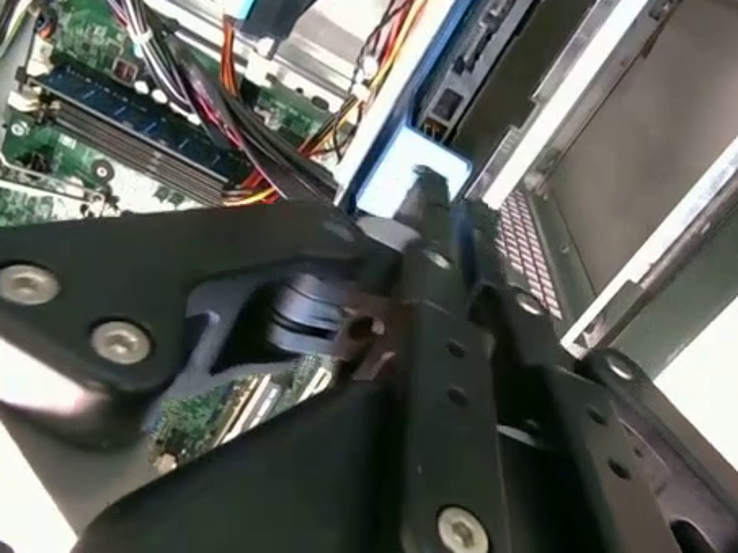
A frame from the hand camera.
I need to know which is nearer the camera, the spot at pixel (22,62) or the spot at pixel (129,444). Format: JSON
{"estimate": "spot at pixel (129,444)"}
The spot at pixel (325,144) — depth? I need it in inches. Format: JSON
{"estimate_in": 10.6}
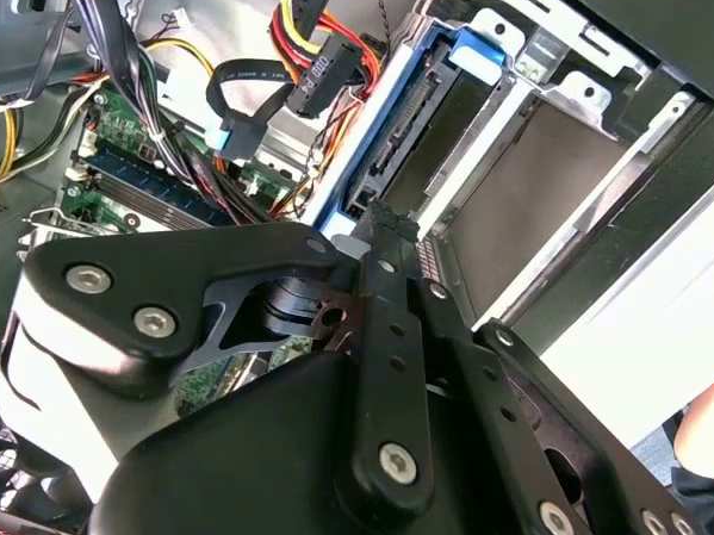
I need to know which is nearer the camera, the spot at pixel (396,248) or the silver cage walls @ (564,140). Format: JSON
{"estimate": "spot at pixel (396,248)"}
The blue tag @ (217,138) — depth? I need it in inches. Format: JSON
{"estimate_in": 5.3}
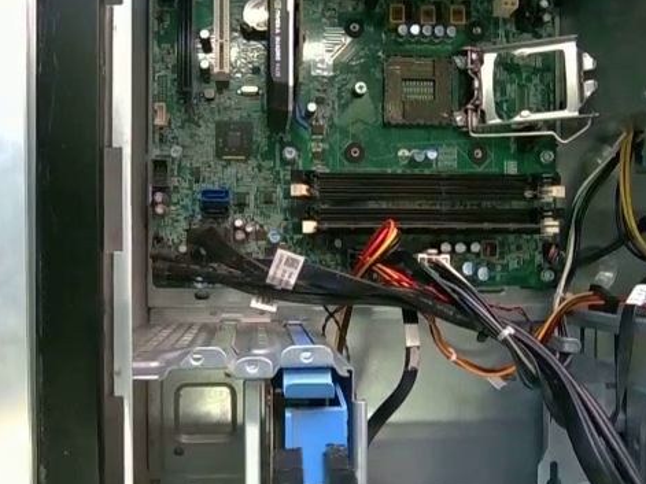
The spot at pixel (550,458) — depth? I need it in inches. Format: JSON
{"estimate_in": 11.5}
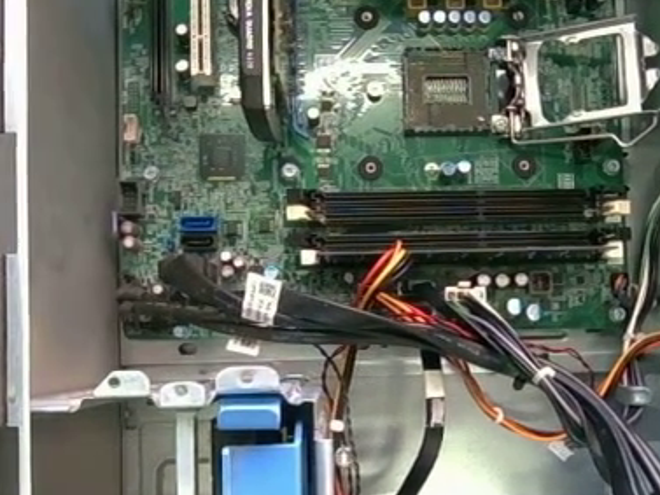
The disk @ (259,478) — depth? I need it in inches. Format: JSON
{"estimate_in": 7.3}
